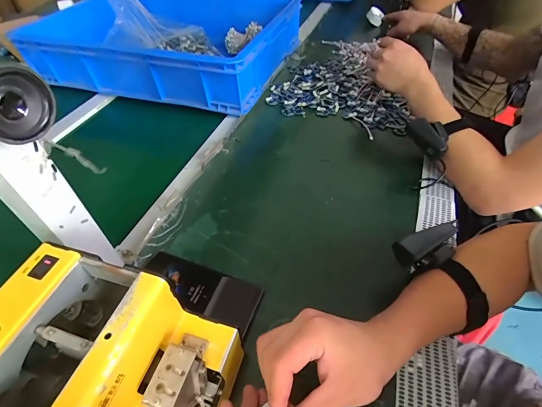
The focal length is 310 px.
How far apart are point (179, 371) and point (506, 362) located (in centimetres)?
51.3

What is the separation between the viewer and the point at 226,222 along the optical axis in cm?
47.6

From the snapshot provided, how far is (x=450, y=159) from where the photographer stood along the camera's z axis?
492 mm

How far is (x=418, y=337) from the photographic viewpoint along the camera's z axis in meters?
0.280

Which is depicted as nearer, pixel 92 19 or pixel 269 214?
pixel 269 214

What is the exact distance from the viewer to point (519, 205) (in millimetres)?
463

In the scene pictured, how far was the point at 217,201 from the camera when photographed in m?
0.504

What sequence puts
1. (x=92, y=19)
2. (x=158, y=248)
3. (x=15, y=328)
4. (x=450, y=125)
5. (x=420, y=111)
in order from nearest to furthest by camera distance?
(x=15, y=328) < (x=158, y=248) < (x=450, y=125) < (x=420, y=111) < (x=92, y=19)

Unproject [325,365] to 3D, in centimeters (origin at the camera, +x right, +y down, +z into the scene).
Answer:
(4.3, 12.7, 24.8)

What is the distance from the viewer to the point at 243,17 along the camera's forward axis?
0.897 m

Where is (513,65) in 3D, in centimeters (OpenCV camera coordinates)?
(61.0, -34.8, 77.8)

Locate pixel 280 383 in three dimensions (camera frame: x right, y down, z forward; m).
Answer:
(0.007, 0.133, 0.234)

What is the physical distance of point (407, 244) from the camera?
0.342 metres

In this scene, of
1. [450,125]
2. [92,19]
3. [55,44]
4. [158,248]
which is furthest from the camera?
[92,19]

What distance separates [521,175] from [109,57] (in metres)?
0.777

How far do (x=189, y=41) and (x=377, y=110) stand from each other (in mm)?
500

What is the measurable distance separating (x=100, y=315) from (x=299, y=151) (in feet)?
1.317

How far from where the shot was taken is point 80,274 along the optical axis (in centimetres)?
28.7

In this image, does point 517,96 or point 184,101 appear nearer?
point 184,101

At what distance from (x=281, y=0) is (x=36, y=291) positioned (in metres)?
0.832

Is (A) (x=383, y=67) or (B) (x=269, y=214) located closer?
(B) (x=269, y=214)

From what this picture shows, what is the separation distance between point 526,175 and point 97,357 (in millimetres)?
553

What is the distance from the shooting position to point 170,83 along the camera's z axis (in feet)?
2.158
